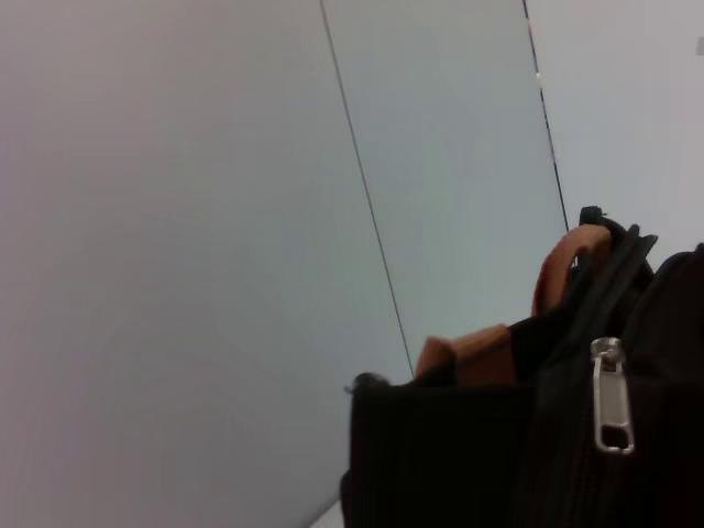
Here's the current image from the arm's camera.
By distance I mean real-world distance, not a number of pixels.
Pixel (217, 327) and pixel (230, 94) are 174 mm apart.
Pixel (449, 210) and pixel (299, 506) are 342 mm apart.
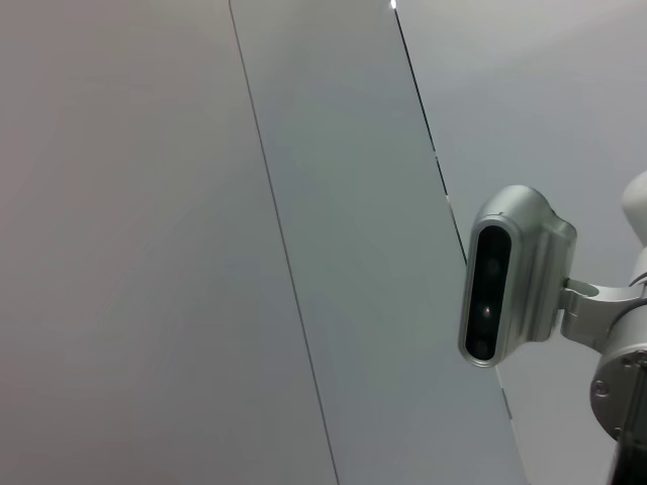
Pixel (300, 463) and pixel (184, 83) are 376 mm apart.
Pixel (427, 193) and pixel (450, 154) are 82 mm apart.
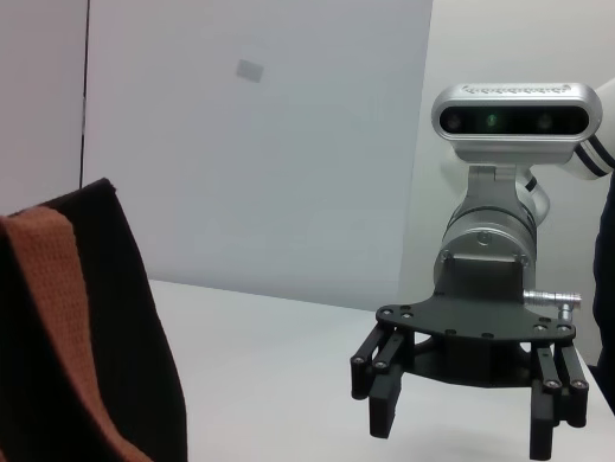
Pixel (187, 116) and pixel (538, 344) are 609 mm apart.
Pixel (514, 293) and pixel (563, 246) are 1611 mm apart.
